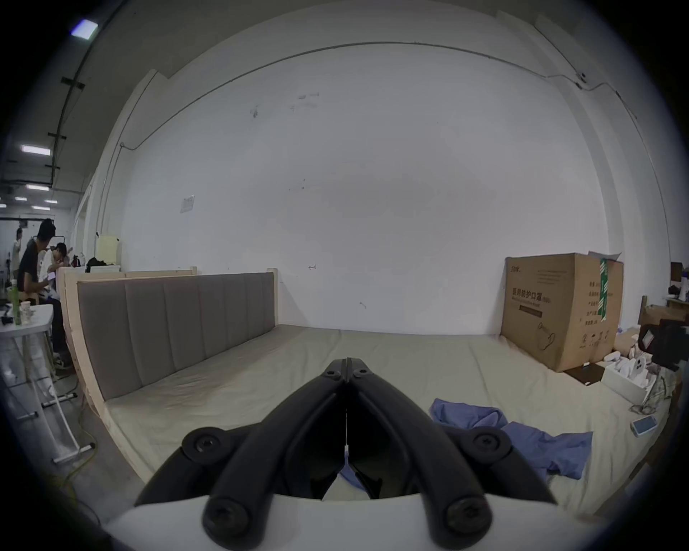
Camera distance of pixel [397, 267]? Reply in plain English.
The depth of pixel [397, 267] is 118.9 cm.
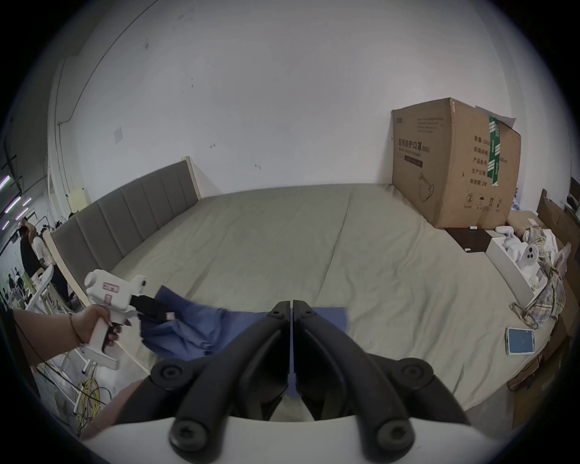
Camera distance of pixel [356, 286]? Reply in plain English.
The depth of pixel [356, 286] is 37.2 cm.
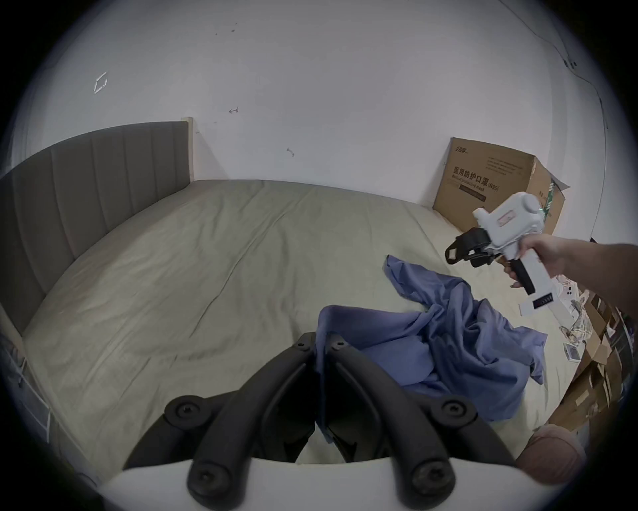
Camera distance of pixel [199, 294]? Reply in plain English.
The depth of pixel [199, 294] is 26.3 cm.
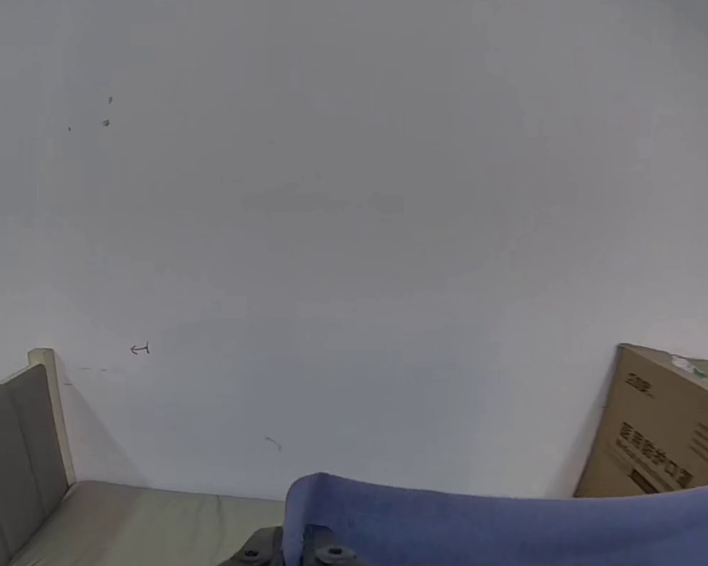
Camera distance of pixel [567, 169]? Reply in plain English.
The depth of pixel [567, 169] is 91.7 cm.
